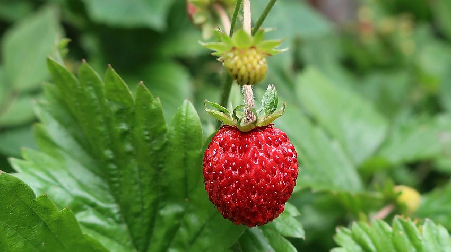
> Tell me the actual length of the green calyx at (243, 43). Reply in plain English.
The longest side of the green calyx at (243, 43) is approximately 1.2 centimeters.
> Let's figure out how wide the red wild strawberry is. Reply in plain English.
The breadth of the red wild strawberry is about 1.4 centimeters.
